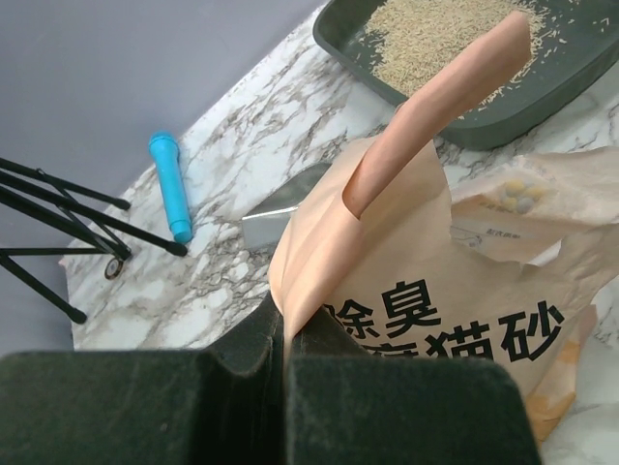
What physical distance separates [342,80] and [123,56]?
13.52 inches

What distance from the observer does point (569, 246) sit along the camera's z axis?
0.153 metres

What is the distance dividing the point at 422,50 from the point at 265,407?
51.1 centimetres

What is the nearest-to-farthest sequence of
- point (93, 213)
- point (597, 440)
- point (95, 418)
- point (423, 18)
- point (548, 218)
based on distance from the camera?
point (95, 418) < point (548, 218) < point (597, 440) < point (93, 213) < point (423, 18)

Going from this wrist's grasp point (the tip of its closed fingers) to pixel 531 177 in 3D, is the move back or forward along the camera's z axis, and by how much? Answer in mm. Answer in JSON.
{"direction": "forward", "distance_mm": 31}

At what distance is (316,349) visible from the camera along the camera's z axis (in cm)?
7.9

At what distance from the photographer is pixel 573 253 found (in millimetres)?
153

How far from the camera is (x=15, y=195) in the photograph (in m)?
0.455

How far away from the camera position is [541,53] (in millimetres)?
402

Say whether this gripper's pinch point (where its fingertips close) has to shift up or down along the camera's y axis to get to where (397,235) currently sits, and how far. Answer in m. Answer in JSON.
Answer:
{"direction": "up", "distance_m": 0.019}

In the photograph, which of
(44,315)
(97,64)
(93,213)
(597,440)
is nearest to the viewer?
(597,440)

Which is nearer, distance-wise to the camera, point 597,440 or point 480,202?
point 480,202

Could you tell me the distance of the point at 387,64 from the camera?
0.507 meters

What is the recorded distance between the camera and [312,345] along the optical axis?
82 millimetres

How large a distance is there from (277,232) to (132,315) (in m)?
0.259

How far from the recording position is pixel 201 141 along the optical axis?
0.651m

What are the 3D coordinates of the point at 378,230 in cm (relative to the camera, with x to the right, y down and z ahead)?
(2.4, -0.3, 13.5)

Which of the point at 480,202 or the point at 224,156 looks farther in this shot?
the point at 224,156

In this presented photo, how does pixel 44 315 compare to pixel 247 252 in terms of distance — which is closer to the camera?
pixel 247 252

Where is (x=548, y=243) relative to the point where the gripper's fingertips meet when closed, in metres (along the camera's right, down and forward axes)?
(0.113, -0.016, 0.021)

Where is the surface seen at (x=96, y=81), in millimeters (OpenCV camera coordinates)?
(-337, -242, 584)

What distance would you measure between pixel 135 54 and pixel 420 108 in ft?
2.070

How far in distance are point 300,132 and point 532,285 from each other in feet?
1.424

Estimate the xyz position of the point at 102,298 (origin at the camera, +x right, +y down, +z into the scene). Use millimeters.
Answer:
(-330, 97, 591)

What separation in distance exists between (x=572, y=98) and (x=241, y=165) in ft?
1.355

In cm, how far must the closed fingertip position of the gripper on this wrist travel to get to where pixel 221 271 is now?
36.1

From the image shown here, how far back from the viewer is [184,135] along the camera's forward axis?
2.256ft
